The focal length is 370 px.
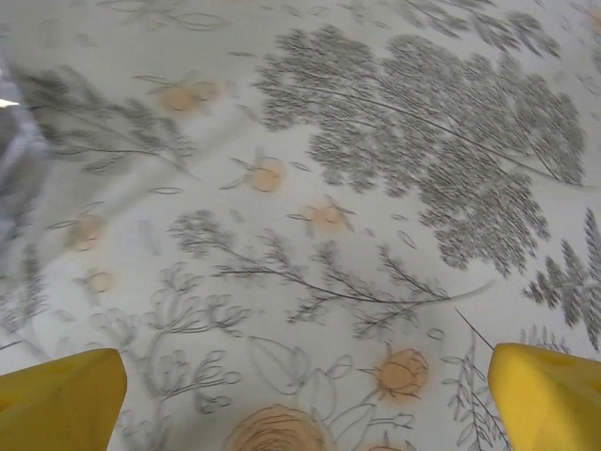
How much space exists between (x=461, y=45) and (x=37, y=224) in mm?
196

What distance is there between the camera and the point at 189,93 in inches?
5.86

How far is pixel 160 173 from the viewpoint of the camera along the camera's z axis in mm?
141

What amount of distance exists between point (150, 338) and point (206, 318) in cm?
2.0

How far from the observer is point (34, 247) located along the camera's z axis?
13.0cm

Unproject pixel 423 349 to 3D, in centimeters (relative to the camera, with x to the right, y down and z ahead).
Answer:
(4.8, 4.9, 14.4)

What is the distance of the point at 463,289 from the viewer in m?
0.151

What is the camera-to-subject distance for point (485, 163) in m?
0.163

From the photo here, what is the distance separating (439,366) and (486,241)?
0.056 meters

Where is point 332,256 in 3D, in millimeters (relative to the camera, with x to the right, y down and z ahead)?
(12, 12, 145)

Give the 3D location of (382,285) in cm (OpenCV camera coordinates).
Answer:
(3.3, 2.4, 14.6)

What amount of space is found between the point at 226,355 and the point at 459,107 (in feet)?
0.478

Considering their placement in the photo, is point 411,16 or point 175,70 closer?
point 175,70

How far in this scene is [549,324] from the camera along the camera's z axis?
0.154 m

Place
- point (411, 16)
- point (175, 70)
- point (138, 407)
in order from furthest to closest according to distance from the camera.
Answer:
point (411, 16)
point (175, 70)
point (138, 407)

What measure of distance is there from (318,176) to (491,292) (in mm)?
87

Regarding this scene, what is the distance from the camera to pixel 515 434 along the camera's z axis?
0.277 feet

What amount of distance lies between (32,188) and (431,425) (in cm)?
17.3

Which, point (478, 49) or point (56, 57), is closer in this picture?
point (56, 57)

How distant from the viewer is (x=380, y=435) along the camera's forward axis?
135 mm

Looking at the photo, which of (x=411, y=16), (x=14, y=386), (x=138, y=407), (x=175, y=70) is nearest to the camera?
(x=14, y=386)

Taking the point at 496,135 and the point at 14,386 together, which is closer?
the point at 14,386

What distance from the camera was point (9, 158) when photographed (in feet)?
0.413
